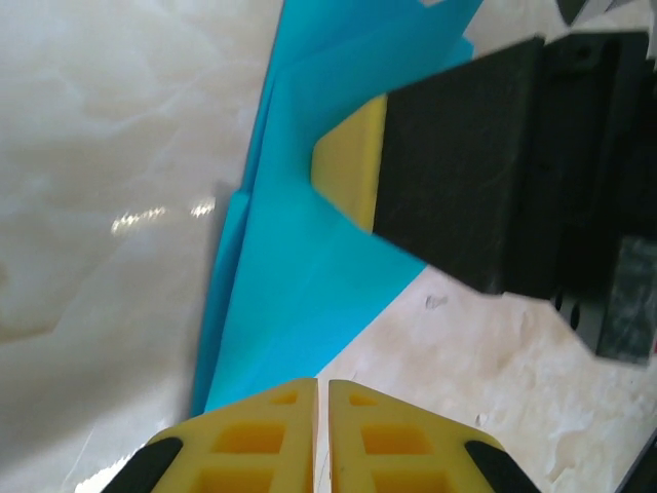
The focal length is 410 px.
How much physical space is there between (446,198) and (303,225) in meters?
0.055

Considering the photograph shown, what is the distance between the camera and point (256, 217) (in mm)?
125

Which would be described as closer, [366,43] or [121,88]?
[121,88]

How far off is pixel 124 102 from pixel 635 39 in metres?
0.115

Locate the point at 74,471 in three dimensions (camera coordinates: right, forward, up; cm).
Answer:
(-6.3, 10.2, -5.7)

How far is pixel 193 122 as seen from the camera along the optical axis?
0.114 meters

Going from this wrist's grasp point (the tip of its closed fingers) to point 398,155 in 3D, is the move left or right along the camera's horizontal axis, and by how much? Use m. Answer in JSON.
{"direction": "right", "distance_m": 0.018}

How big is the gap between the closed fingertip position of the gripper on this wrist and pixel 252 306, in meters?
0.043

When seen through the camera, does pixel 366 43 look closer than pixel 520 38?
Yes

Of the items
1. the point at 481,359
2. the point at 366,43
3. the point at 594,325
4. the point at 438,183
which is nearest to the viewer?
the point at 594,325

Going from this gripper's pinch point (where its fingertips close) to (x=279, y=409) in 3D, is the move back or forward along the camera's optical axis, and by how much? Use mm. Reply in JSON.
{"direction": "back", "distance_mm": 20}

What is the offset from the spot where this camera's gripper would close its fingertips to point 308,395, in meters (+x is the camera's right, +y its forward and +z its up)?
(-0.003, -0.014, 0.005)

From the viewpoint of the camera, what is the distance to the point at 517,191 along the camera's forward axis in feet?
0.282

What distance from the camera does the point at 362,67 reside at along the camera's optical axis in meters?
0.145

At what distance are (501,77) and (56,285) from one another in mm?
113

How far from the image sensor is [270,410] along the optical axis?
0.241 ft

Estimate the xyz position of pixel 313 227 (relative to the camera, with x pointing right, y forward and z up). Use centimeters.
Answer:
(-0.3, 13.7, 0.8)

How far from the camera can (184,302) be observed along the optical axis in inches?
4.53

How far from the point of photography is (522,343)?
214 millimetres

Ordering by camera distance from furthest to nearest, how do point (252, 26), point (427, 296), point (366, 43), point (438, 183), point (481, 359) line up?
1. point (481, 359)
2. point (427, 296)
3. point (366, 43)
4. point (252, 26)
5. point (438, 183)

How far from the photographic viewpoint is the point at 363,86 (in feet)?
0.479

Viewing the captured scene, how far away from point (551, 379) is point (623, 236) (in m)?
0.200

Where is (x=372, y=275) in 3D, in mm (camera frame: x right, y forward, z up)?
(19, 153, -10)

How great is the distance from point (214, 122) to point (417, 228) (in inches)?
2.61

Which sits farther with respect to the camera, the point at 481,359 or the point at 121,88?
the point at 481,359

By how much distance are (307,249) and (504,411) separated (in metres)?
0.149

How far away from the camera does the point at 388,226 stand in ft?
0.326
